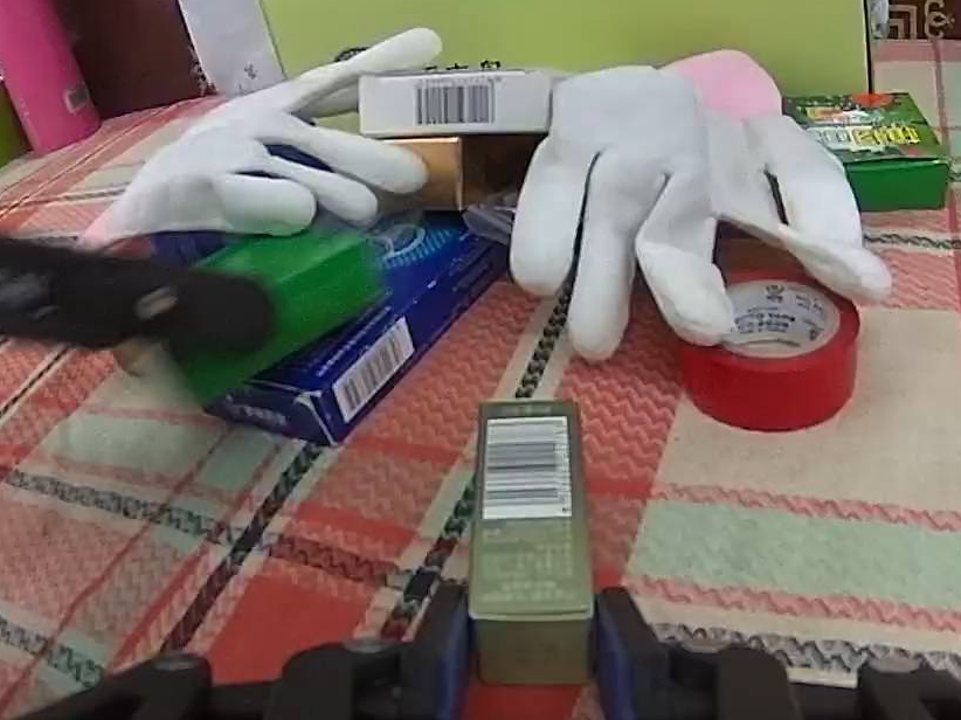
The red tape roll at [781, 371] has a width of 4 cm.
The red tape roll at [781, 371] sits 20 cm from the camera.
